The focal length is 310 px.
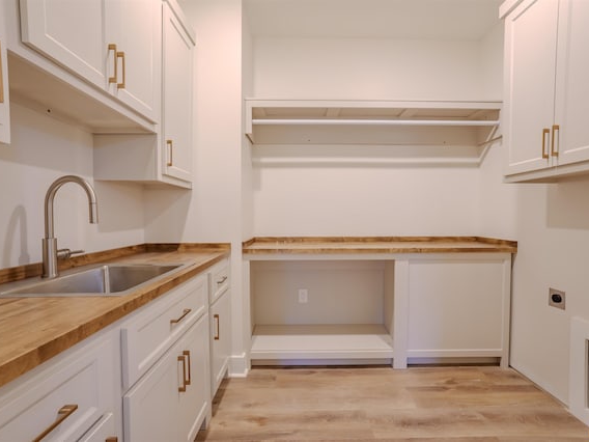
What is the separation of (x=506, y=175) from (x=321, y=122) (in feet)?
4.00

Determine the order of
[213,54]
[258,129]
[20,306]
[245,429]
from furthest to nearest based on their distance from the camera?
1. [258,129]
2. [213,54]
3. [245,429]
4. [20,306]

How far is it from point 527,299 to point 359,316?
1.21 m

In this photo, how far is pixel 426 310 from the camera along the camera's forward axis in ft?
6.95

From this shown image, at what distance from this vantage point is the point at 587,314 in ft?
5.15

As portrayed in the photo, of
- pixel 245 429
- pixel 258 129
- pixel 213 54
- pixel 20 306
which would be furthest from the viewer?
pixel 258 129

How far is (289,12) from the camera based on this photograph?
227 cm

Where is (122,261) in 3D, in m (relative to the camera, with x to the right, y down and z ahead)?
(-0.90, 0.21, 1.63)

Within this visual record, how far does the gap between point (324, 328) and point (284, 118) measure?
1.76 meters

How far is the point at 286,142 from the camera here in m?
2.57

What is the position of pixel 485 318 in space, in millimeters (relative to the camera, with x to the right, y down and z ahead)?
(1340, 679, 2120)

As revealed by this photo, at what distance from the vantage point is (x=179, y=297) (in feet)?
4.00

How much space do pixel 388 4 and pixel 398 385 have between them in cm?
259

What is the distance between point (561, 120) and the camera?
1421mm

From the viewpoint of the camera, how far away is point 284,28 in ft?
8.08

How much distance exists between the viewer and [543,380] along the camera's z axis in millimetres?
1856

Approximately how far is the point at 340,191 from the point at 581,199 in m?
1.53

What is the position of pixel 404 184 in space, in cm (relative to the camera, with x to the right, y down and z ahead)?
(95, -31, 260)

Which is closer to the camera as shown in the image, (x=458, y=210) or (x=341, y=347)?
(x=341, y=347)

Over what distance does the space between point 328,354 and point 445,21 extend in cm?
263

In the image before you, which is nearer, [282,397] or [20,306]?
[20,306]

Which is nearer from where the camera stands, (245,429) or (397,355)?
(245,429)

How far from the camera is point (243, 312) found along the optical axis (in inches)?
82.2
